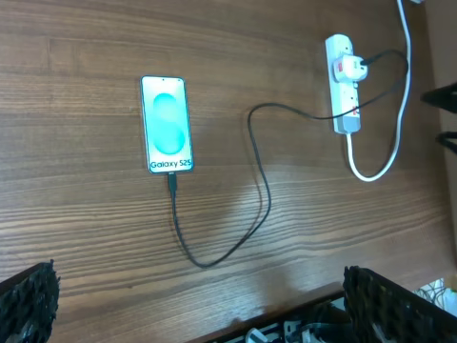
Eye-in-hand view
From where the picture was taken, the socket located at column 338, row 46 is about 64 cm away.
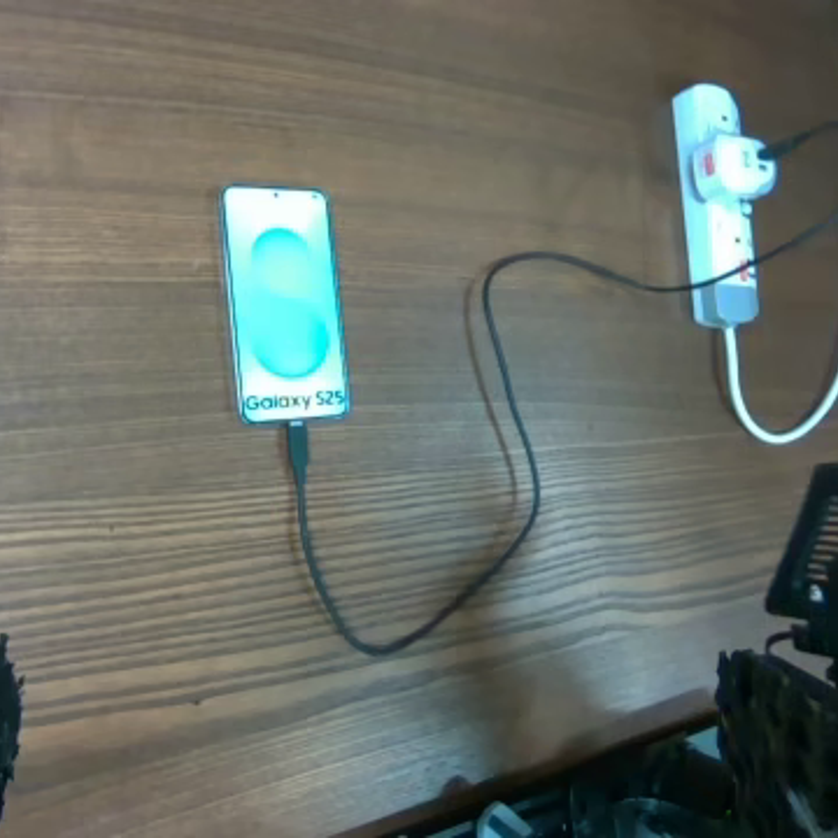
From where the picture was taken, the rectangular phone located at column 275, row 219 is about 47 cm away.
